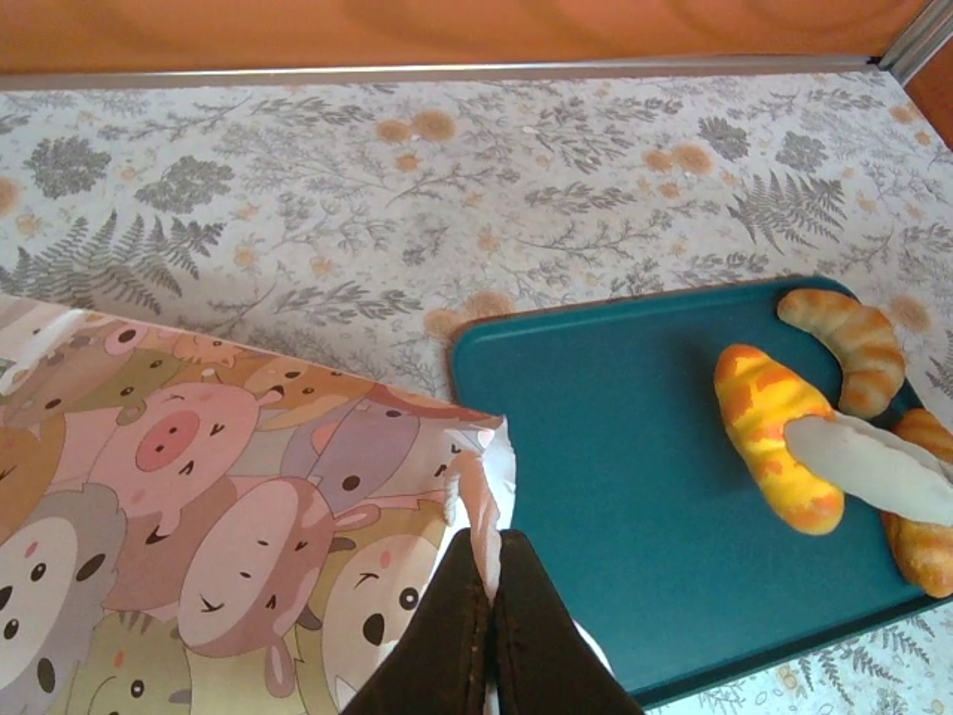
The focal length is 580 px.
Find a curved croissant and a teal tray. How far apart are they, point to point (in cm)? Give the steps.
Curved croissant: pixel (763, 395), depth ≈ 36.8 cm
Teal tray: pixel (660, 542), depth ≈ 39.4 cm
Difference across the image ≈ 11.7 cm
Depth difference = 39.4 − 36.8 = 2.6 cm
Total distance = √(difference across the image² + depth difference²) = √(11.7² + 2.6²) = 12.0 cm
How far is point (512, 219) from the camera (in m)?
0.505
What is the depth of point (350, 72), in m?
0.554
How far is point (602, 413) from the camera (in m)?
0.430
